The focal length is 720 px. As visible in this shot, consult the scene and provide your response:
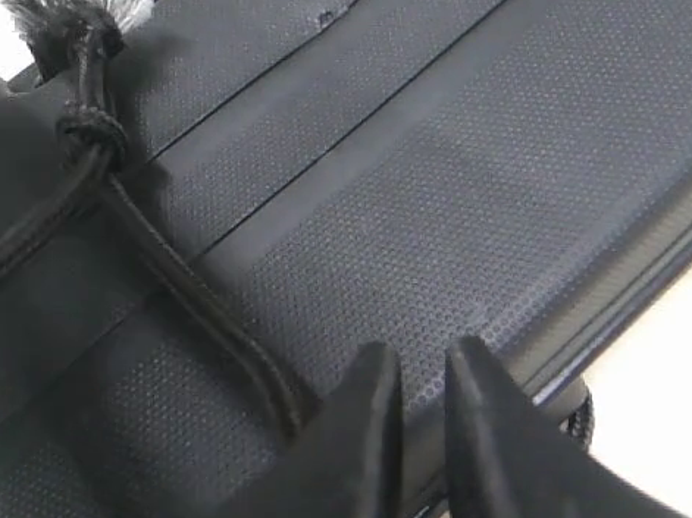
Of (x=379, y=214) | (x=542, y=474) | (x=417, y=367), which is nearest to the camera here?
(x=542, y=474)

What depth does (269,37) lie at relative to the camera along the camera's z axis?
8.51 inches

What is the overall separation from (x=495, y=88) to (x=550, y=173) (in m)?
0.030

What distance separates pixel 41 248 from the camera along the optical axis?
0.201m

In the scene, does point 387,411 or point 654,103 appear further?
point 654,103

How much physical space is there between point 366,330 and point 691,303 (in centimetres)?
10.4

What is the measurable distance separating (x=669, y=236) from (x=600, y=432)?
62 mm

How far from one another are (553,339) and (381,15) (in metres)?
0.108

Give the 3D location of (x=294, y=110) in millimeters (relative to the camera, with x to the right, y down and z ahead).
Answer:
(-14, -41, 199)

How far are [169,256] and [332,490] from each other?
120 millimetres

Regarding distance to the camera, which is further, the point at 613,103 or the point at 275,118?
the point at 275,118

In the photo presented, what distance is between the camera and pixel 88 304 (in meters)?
0.186

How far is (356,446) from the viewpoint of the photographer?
8.3cm

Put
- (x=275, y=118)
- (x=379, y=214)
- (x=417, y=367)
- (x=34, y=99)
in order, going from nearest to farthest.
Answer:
(x=417, y=367) < (x=379, y=214) < (x=275, y=118) < (x=34, y=99)

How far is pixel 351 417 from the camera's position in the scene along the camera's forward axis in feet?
0.297

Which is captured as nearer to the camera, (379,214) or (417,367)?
(417,367)

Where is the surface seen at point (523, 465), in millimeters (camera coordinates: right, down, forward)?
(19, 22, 77)

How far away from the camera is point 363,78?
0.648 ft

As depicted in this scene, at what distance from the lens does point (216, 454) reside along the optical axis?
6.18 inches

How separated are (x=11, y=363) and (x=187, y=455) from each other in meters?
0.057

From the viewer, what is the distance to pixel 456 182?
173 millimetres

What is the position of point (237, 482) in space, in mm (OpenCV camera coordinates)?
(-22, 46, 153)

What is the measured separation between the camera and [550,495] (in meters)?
0.070
